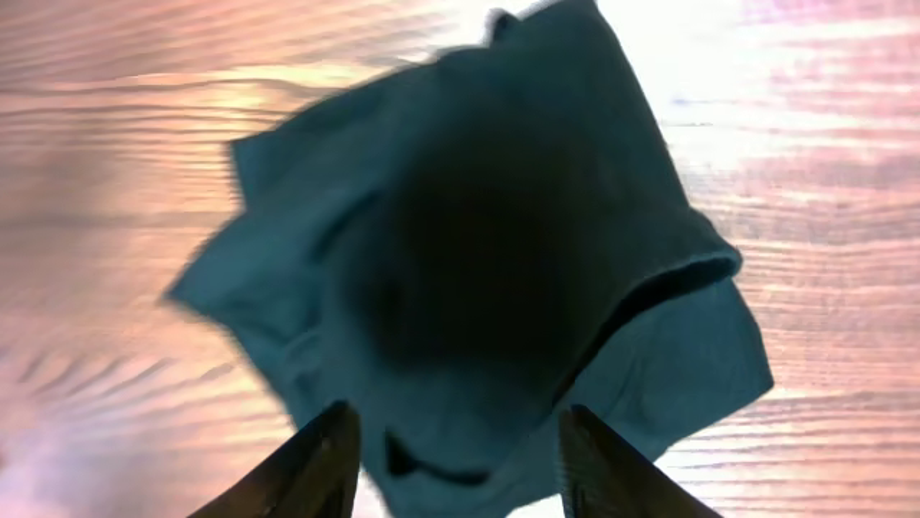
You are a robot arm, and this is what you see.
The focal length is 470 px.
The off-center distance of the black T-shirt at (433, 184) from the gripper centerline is 0.012 metres left.
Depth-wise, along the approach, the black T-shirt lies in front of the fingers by 0.146 metres.
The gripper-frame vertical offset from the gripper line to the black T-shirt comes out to 0.010 metres up.
